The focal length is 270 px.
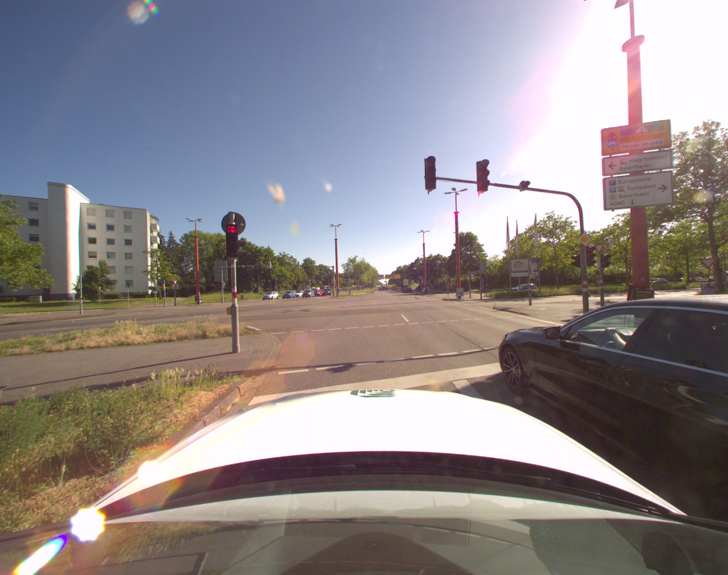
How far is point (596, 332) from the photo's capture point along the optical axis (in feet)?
9.55

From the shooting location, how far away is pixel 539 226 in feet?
123

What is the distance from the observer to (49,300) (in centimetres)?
4804

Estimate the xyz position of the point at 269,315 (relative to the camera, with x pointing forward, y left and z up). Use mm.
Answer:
(16388, 5988, -1762)

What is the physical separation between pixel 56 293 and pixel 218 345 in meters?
63.7

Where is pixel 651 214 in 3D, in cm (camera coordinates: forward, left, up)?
(2358, -2443, 611)

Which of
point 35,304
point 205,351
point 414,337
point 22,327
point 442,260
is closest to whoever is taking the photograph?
point 205,351

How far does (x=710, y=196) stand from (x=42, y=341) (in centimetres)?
3905

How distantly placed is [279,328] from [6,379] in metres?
6.72

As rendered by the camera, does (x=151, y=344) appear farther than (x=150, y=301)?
No

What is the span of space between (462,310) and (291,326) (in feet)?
35.6

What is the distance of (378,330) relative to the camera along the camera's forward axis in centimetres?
993

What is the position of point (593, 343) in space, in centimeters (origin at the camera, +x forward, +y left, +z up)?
(292, -241, -61)

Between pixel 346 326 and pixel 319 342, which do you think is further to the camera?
pixel 346 326

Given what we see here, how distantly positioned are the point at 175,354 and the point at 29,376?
7.72 feet

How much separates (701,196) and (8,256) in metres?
71.3

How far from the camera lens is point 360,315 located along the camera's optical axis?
15175 mm

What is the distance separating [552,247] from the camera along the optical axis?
123 feet

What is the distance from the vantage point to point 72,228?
1924 inches

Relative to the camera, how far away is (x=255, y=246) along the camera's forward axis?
6546 cm

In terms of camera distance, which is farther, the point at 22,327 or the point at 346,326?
the point at 22,327

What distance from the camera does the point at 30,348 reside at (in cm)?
780

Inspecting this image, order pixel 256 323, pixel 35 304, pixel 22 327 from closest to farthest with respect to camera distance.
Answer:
pixel 256 323 < pixel 22 327 < pixel 35 304
